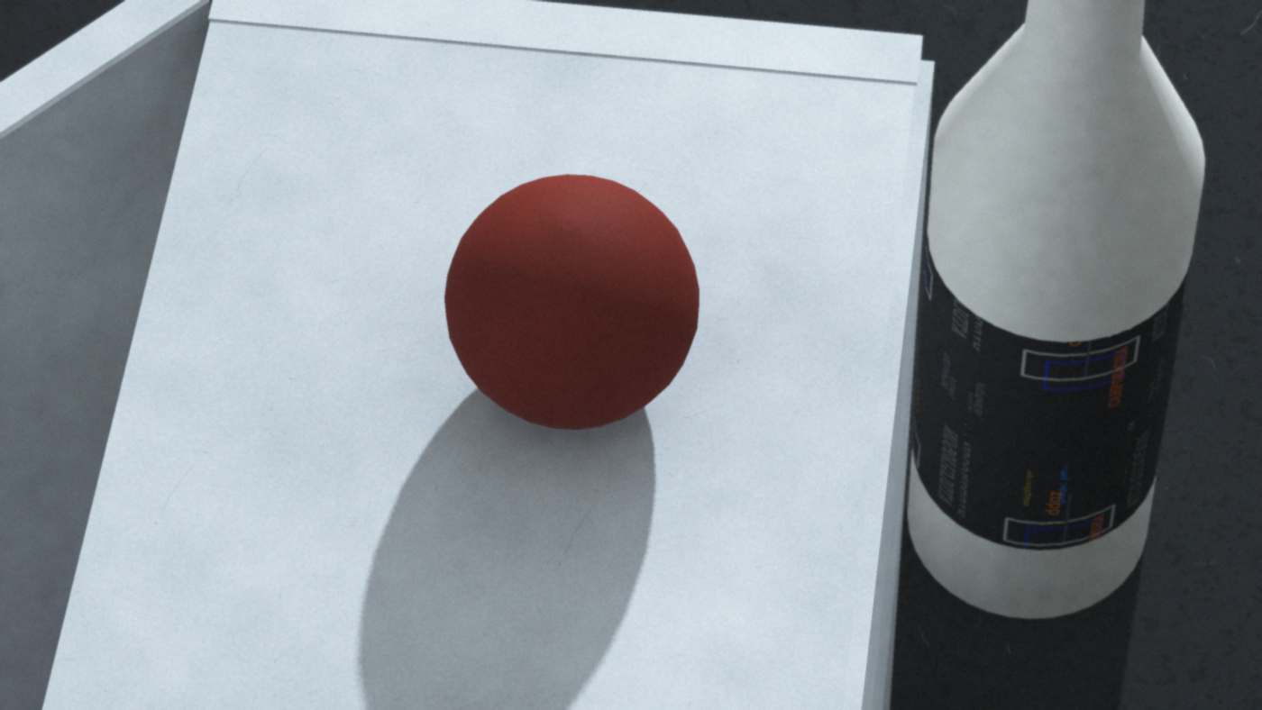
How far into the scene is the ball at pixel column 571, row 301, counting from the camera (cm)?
88 centimetres.
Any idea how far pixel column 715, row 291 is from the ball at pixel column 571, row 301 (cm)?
7 centimetres.
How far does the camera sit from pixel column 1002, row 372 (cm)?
118 centimetres.
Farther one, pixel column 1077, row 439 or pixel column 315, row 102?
Pixel column 1077, row 439.
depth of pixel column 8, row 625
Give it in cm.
112 centimetres.
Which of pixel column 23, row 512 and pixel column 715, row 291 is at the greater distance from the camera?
Pixel column 23, row 512.
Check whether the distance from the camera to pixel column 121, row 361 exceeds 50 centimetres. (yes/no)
Yes.
